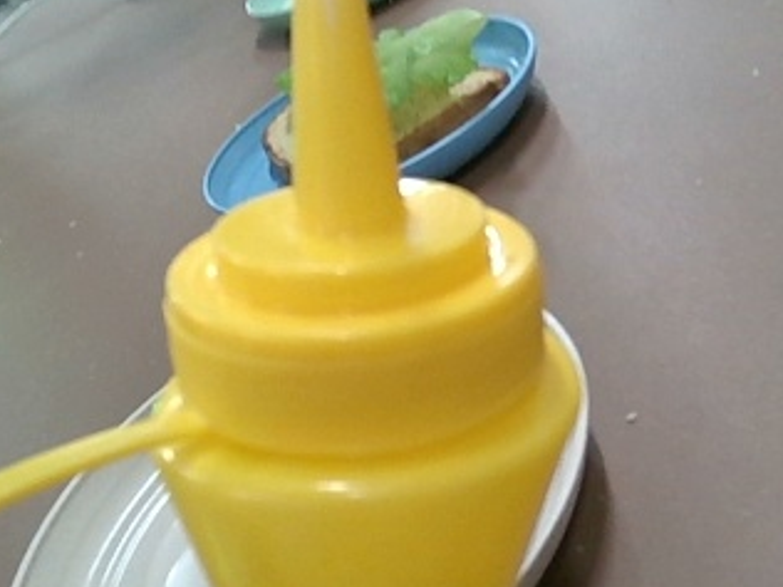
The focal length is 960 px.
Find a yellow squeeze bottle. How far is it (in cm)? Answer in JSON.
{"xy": [377, 385], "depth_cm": 8.1}
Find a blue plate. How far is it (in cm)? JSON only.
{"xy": [241, 172], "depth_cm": 54.3}
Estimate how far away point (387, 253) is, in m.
0.083
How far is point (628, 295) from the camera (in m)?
0.345
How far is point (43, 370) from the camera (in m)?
0.483
